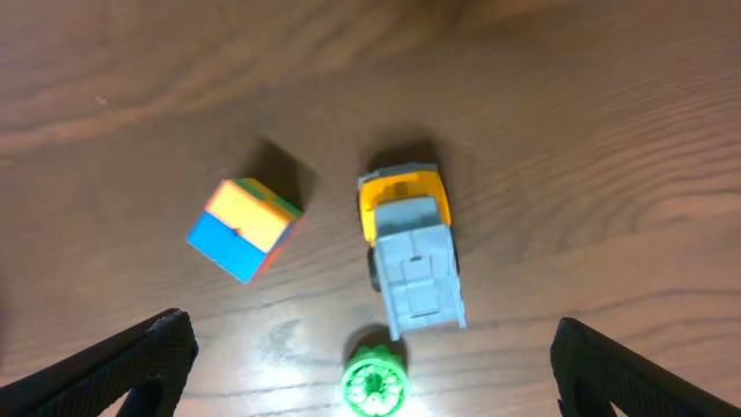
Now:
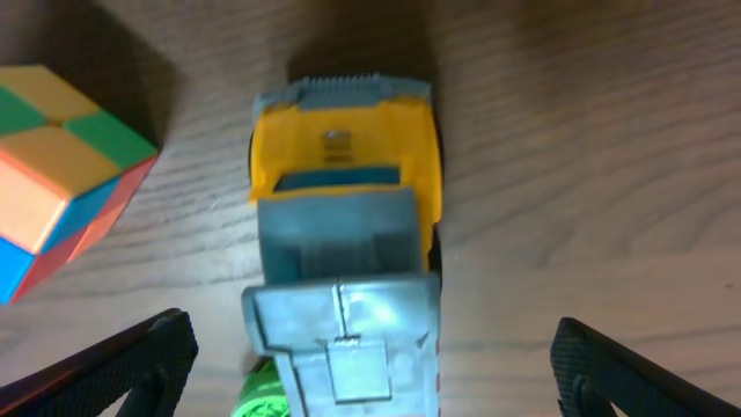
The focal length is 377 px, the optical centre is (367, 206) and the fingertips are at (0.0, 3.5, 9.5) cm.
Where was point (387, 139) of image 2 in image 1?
[421, 185]
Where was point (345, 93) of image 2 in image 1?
[399, 170]
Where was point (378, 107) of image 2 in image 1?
[414, 173]
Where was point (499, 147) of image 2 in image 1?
[478, 194]
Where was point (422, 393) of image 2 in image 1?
[455, 309]
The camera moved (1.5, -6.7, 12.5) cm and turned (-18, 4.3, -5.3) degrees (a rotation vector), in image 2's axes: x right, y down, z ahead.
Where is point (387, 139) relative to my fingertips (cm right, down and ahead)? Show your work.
Same point in image 1: (421, 185)
Lens distortion: small
Without the rotation = (421, 185) rotated by (18, -4.3, 5.3) degrees = (402, 65)
Shift in y = 65 − 139 = -74 px
Pixels from centre = 65 − 206 = -141 px
Depth = (focal length × move down − pixels from centre × move ahead) / shift = (377 × (-6.7) − (-141) × 12.5) / (-74) = (-2525.9 − (-1762.5)) / (-74) = -763.4 / (-74) = 10.3 cm
Right of the camera = (x − centre x) × depth / focal length = (387 − 367) × 10.3 / 377 = 0.5 cm
Down from the camera = (y − centre y) × depth / focal length = (139 − 206) × 10.3 / 377 = -1.8 cm
From the fingertips = (right, down, depth) − fingertips = (0.5, -1.8, 10.3) − (0.0, 3.5, 9.5) = (0.5, -5.3, 0.8) cm
Between the fingers? no
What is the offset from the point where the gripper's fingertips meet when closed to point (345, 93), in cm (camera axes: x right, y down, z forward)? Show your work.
Same point in image 1: (399, 170)
Lens distortion: small
Without the rotation = (399, 170) rotated by (18, -4.3, 5.3) degrees = (381, 45)
Shift in y = 45 − 93 = -48 px
Pixels from centre = 45 − 206 = -161 px
Depth = (focal length × move down − pixels from centre × move ahead) / shift = (377 × (-6.7) − (-161) × 12.5) / (-48) = (-2525.9 − (-2012.5)) / (-48) = -513.4 / (-48) = 10.7 cm
Right of the camera = (x − centre x) × depth / focal length = (345 − 367) × 10.7 / 377 = -0.6 cm
Down from the camera = (y − centre y) × depth / focal length = (93 − 206) × 10.7 / 377 = -3.2 cm
From the fingertips = (right, down, depth) − fingertips = (-0.6, -3.2, 10.7) − (0.0, 3.5, 9.5) = (-0.6, -6.7, 1.2) cm
Between the fingers? no
